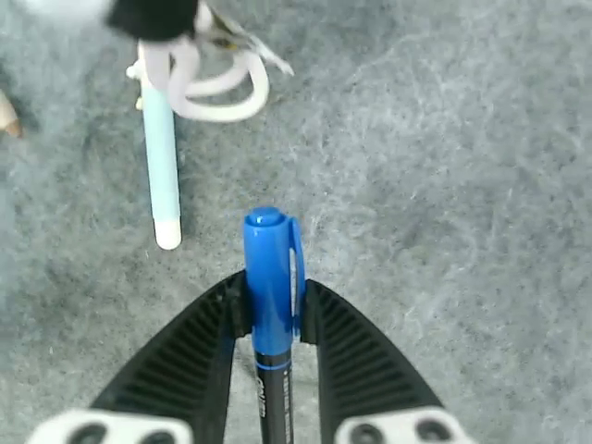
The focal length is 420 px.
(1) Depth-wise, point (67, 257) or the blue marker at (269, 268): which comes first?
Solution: The blue marker at (269, 268) is closer.
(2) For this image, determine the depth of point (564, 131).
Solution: It's 7.8 in away.
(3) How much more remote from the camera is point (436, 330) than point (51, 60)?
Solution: About 1.6 in.
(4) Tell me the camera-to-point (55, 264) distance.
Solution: I'd estimate 7.9 in.
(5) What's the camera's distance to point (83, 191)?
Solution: Maybe 7.6 in.
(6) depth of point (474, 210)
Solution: Estimated at 8.0 in.
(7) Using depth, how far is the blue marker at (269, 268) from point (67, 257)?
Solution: Roughly 5.2 in.
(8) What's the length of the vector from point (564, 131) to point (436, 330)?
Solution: 4.5 in
